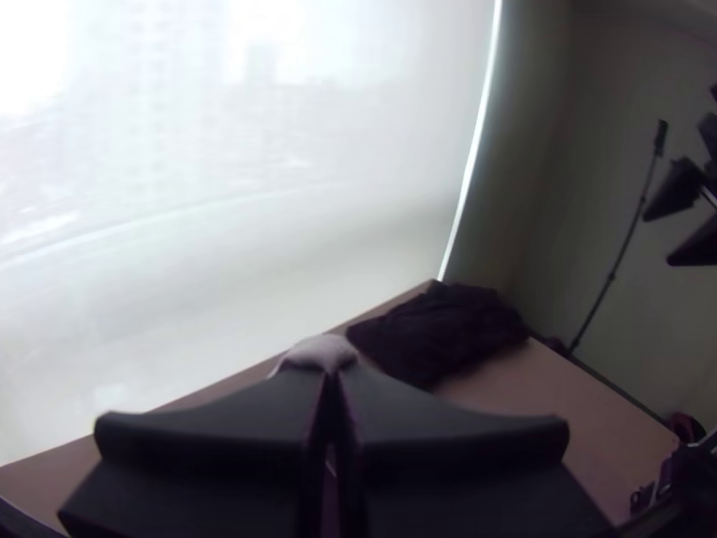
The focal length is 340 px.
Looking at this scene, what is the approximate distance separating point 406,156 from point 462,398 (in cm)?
52.2

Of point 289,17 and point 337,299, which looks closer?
point 289,17

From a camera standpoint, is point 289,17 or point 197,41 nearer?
point 197,41

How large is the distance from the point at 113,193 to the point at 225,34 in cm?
26.7

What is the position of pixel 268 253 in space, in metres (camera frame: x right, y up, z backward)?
(-0.160, 0.028, -0.597)

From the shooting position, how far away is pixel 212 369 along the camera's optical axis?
607 millimetres

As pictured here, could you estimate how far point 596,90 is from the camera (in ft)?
3.944

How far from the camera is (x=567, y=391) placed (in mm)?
548

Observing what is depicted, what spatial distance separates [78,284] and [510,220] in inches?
58.33

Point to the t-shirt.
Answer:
[321,351]

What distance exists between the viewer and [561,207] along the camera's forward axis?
1529mm

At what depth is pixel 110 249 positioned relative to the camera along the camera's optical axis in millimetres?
385

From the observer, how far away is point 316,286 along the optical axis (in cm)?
72.3

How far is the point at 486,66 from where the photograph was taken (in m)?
0.820

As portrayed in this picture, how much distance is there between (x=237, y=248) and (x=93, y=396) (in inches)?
14.67

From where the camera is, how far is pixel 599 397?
0.535 meters

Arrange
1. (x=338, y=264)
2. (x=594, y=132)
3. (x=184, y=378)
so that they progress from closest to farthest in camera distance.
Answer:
1. (x=184, y=378)
2. (x=338, y=264)
3. (x=594, y=132)

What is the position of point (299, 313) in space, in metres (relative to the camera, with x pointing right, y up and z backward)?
(-0.126, -0.094, -0.721)
